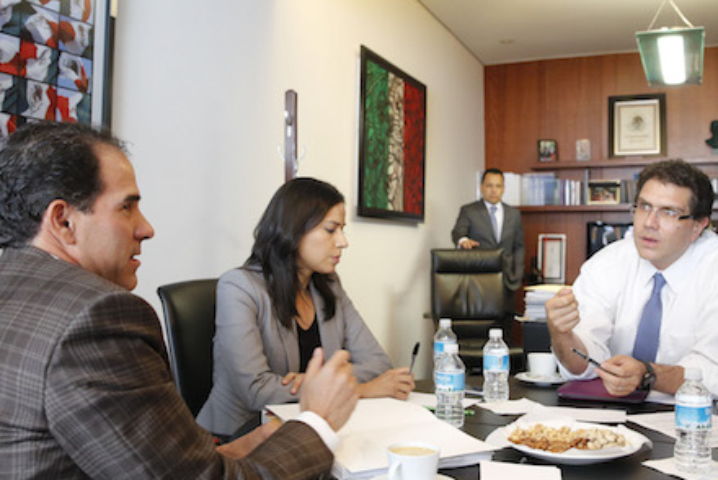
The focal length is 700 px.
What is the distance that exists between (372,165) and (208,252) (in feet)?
5.43

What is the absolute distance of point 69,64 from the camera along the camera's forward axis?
7.56 ft

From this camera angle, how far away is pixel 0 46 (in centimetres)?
208

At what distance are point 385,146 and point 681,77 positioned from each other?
6.00ft

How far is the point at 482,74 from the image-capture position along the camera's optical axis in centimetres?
705

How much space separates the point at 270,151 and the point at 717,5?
385 cm

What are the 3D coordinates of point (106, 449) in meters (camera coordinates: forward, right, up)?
(0.91, -0.32, -0.26)

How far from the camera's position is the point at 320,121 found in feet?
12.8

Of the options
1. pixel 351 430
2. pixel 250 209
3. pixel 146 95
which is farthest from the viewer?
pixel 250 209

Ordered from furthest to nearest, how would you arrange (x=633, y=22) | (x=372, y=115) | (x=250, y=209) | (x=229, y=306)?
(x=633, y=22)
(x=372, y=115)
(x=250, y=209)
(x=229, y=306)

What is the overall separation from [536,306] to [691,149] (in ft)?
11.1

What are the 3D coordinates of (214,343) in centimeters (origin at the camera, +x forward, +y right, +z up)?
(214, -43, -31)

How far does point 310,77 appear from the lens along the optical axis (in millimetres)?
3788

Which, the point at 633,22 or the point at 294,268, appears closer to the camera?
the point at 294,268

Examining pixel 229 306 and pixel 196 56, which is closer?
pixel 229 306

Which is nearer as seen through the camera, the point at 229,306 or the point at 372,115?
the point at 229,306

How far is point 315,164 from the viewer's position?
385cm

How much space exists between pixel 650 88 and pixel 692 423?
5968 millimetres

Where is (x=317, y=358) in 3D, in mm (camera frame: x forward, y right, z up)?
(1259, -73, -209)

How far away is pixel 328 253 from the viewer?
227 centimetres

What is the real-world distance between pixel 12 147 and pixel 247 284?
1.03 meters

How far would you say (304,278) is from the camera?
233cm

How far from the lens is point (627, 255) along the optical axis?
7.65 ft
